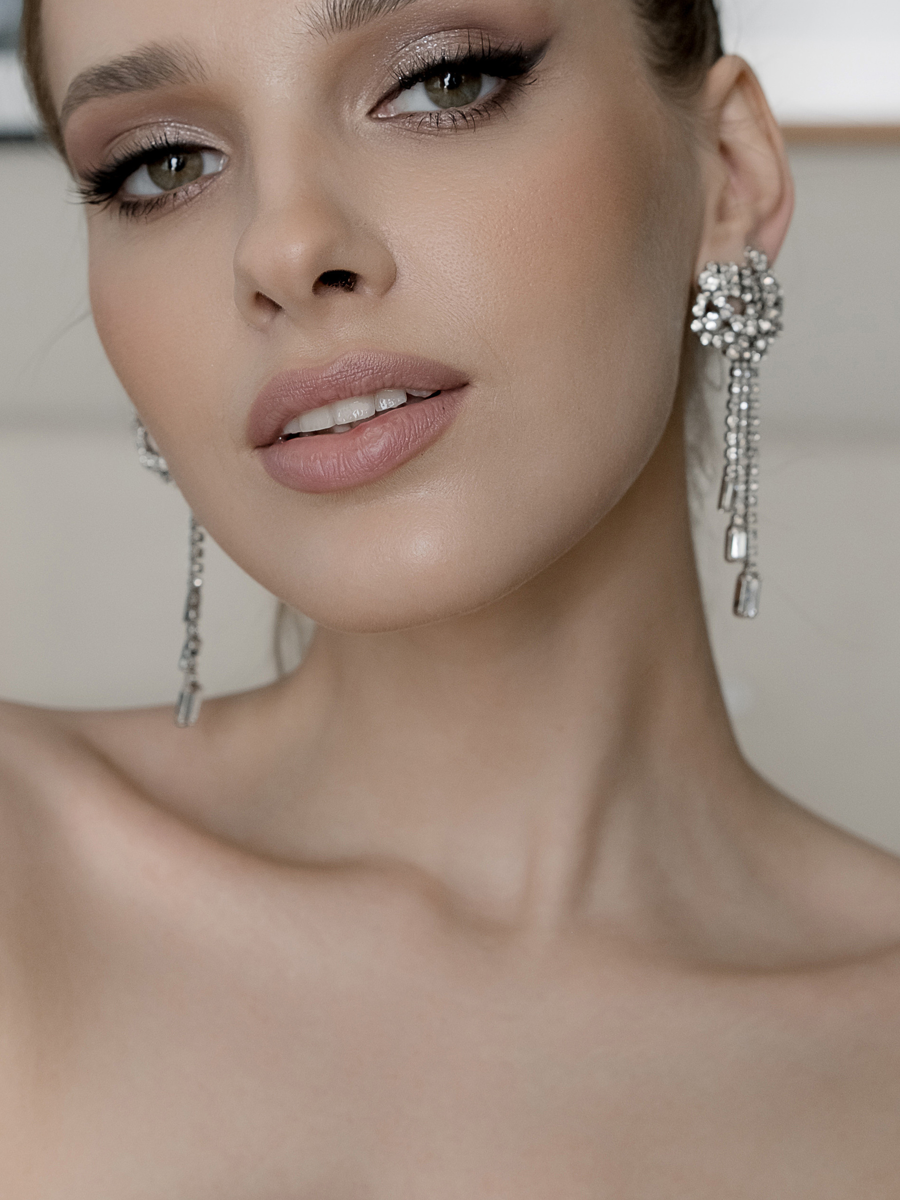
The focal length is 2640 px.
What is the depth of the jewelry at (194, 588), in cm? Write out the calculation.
Edge pixels: (138, 416), (181, 726)
Real size ≈ 7.9 cm
Size in the image = √((181 − 138)² + (726 − 416)²) = 313 px
Distance = focal length × real size / size in the image = 2640 × 7.9 / 313 = 66.6 cm
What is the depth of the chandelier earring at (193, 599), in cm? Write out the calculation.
Edge pixels: (140, 418), (183, 725)
Real size ≈ 7.8 cm
Size in the image = √((183 − 140)² + (725 − 418)²) = 310 px
Distance = focal length × real size / size in the image = 2640 × 7.8 / 310 = 66.4 cm
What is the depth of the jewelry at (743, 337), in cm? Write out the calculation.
Edge pixels: (746, 249), (746, 619)
Real size ≈ 8.6 cm
Size in the image = 619 − 249 = 370 px
Distance = focal length × real size / size in the image = 2640 × 8.6 / 370 = 61.4 cm
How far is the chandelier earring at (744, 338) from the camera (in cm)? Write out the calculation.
Edge pixels: (744, 253), (744, 619)
Real size ≈ 8.5 cm
Size in the image = 619 − 253 = 366 px
Distance = focal length × real size / size in the image = 2640 × 8.5 / 366 = 61.3 cm
